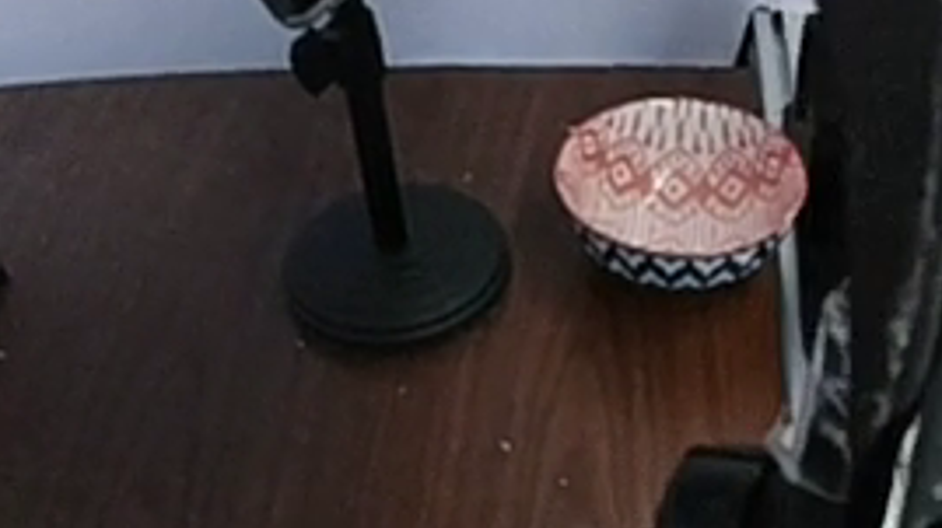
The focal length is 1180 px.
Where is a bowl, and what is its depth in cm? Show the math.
Location: (677, 183)
Edges: (558, 192), (803, 192)
Size in the image = 803 - 558 = 245 px
Actual size ≈ 11.7 cm
Depth = focal length × actual size / size in the image = 1180 × 11.7 / 245 = 56.4 cm
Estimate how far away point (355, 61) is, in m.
0.467
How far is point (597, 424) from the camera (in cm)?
51.2
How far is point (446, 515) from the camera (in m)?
0.482
